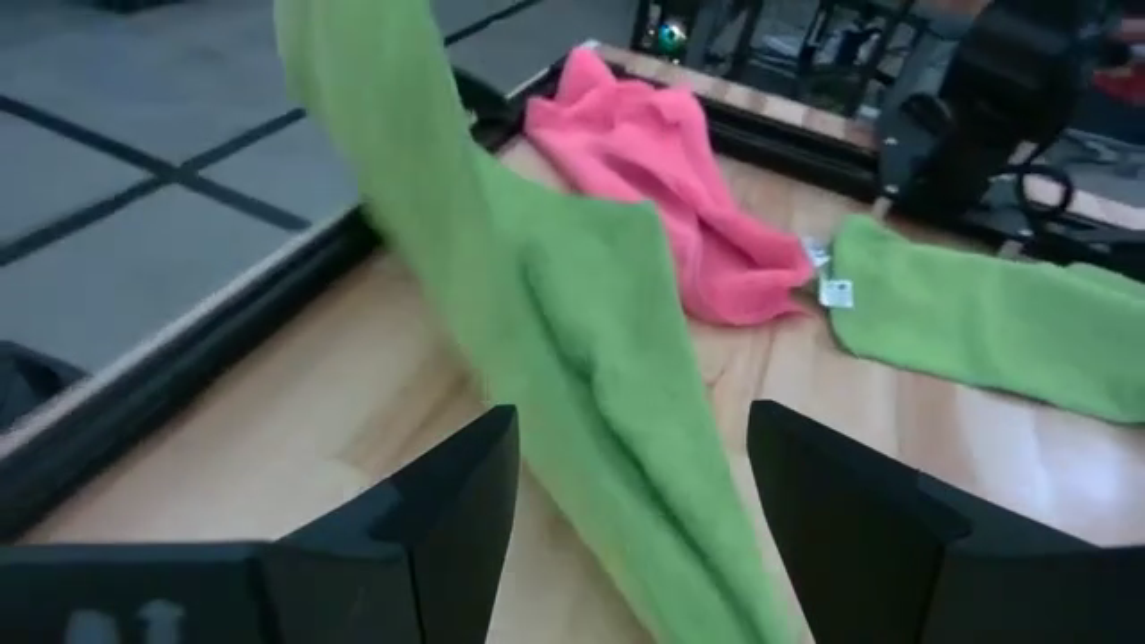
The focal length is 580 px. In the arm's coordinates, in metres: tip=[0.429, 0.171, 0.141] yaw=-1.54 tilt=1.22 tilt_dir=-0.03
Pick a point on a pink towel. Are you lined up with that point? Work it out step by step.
Pink towel: at (618, 131)
Where the gripper would land, going straight down: below the image
Offset right in the image: about 0.036 m
Offset up in the image: about 0.393 m
Image right, in the arm's axes = (cos(yaw), sin(yaw)) = (cos(-1.54), sin(-1.54)) = (0.031, -1.000)
Image up, in the arm's axes = (-sin(yaw), cos(yaw)) = (1.000, 0.031)
Move = offset right * image right + offset up * image up = 0.036 * (0.031, -1.000) + 0.393 * (1.000, 0.031) = (0.394, -0.024) m
Target = tip + move = (0.429, 0.171) + (0.394, -0.024) = (0.823, 0.147) m
Length of the move = sqrt(0.394^2 + (-0.024)^2) = 0.395 m
Lined up (within 0.02 m)? 0.395 >= 0.02, so no
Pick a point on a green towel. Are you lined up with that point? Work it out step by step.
Green towel: at (1024, 328)
Where the gripper would land, going straight down: below the image
Offset right in the image: about 0.302 m
Offset up in the image: about 0.217 m
Image right, in the arm's axes = (cos(yaw), sin(yaw)) = (cos(-1.54), sin(-1.54)) = (0.031, -1.000)
Image up, in the arm's axes = (-sin(yaw), cos(yaw)) = (1.000, 0.031)
Move = offset right * image right + offset up * image up = 0.302 * (0.031, -1.000) + 0.217 * (1.000, 0.031) = (0.226, -0.295) m
Target = tip + move = (0.429, 0.171) + (0.226, -0.295) = (0.655, -0.124) m
Length of the move = sqrt(0.226^2 + (-0.295)^2) = 0.372 m
Lined up (within 0.02 m)? 0.372 >= 0.02, so no
